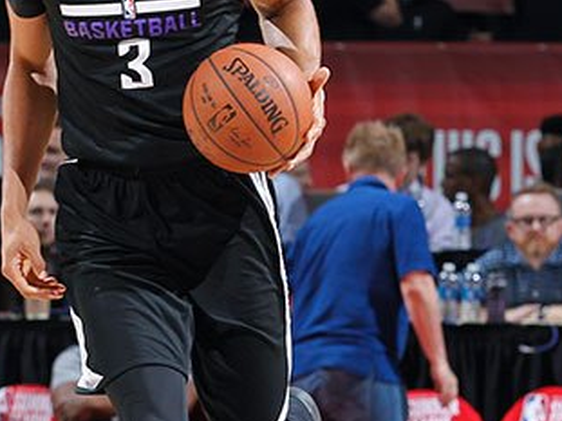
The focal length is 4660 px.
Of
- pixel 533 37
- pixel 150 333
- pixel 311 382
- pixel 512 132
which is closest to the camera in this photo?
pixel 150 333

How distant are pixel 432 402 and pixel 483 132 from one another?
23.7 feet

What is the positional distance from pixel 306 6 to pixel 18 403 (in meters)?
7.17

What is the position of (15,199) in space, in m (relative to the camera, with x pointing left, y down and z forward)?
(0.62, -0.03, 10.91)

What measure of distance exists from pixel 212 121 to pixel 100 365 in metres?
0.66

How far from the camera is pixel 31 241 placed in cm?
1072

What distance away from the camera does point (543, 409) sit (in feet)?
58.6

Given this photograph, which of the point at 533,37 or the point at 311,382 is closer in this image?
the point at 311,382

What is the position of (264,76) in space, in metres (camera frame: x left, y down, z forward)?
(0.04, -0.29, 10.08)

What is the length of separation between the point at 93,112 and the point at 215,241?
0.44m

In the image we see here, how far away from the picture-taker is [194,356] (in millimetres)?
10868

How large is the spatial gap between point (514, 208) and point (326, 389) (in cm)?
330

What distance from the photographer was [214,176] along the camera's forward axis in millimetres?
10668

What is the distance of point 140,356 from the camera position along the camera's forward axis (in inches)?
406

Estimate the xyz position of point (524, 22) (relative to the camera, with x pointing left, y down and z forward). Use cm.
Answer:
(-157, -121, 3007)

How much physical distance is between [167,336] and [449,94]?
14607 mm

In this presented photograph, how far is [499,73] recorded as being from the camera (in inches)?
991

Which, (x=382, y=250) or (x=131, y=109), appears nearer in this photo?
(x=131, y=109)

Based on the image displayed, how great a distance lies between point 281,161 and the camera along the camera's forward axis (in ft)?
33.3

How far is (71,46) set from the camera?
35.5 feet

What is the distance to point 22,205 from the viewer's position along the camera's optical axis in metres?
10.9

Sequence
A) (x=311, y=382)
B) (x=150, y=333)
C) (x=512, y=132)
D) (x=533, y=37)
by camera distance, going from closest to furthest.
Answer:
(x=150, y=333) → (x=311, y=382) → (x=512, y=132) → (x=533, y=37)

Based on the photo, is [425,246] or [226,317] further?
[425,246]
